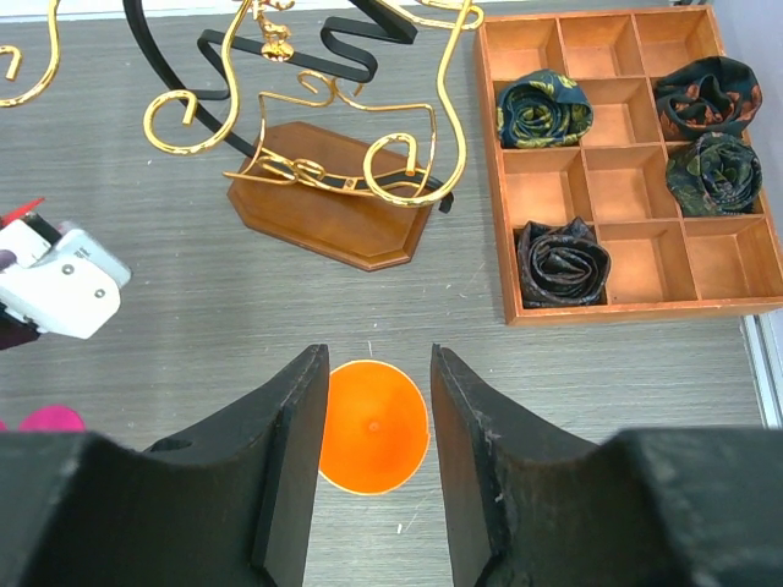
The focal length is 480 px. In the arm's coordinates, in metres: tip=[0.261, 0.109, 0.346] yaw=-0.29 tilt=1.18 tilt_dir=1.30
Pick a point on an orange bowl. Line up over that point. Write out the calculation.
Orange bowl: at (376, 431)
Spot straight below the gripper: (394, 411)
Gap right in the picture ≈ -0.016 m
Gap up in the picture ≈ -0.012 m
Picture right, in the arm's axes = (cos(yaw), sin(yaw)) = (cos(-0.29), sin(-0.29)) = (0.958, -0.286)
Picture up, in the arm's axes = (-sin(yaw), cos(yaw)) = (0.286, 0.958)
Move = gap right * picture right + gap up * picture up = -0.016 * (0.958, -0.286) + (-0.012) * (0.286, 0.958) = (-0.019, -0.007) m
New position = tip + move = (0.261, 0.109) + (-0.019, -0.007) = (0.242, 0.102) m
Distance to move = sqrt((-0.019)^2 + (-0.007)^2) = 0.02025 m
Lined up already (within 0.02 m)? 0.02025 >= 0.02, so no
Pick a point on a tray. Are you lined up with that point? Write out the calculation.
Tray: at (678, 268)
Spot straight below the gripper: (394, 411)
Gap right in the picture ≈ 0.279 m
Gap up in the picture ≈ 0.142 m
Picture right, in the arm's axes = (cos(yaw), sin(yaw)) = (cos(-0.29), sin(-0.29)) = (0.958, -0.286)
Picture up, in the arm's axes = (-sin(yaw), cos(yaw)) = (0.286, 0.958)
Move = gap right * picture right + gap up * picture up = 0.279 * (0.958, -0.286) + 0.142 * (0.286, 0.958) = (0.308, 0.056) m
New position = tip + move = (0.261, 0.109) + (0.308, 0.056) = (0.569, 0.165) m
Distance to move = sqrt(0.308^2 + 0.056^2) = 0.313 m
Lined up (within 0.02 m)? 0.313 >= 0.02, so no
